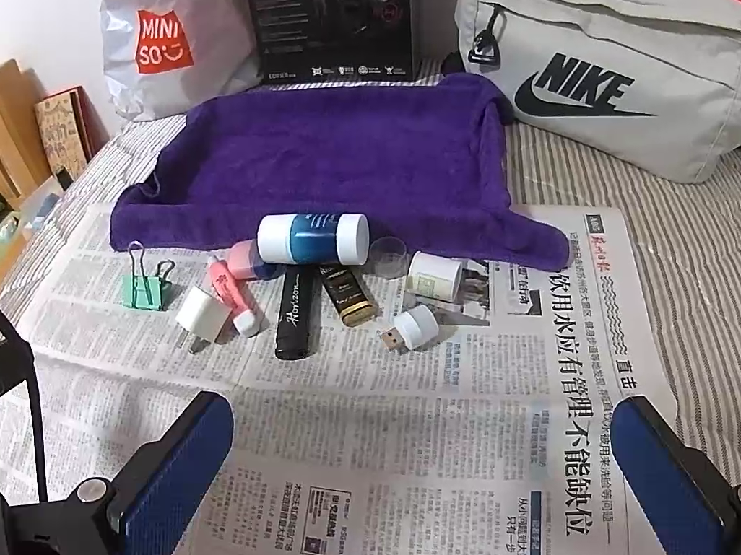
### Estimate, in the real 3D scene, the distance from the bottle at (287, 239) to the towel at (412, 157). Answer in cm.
16.8

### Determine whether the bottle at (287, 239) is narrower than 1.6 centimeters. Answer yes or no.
No

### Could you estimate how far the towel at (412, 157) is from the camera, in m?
0.416

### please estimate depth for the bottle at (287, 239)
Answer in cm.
29.8

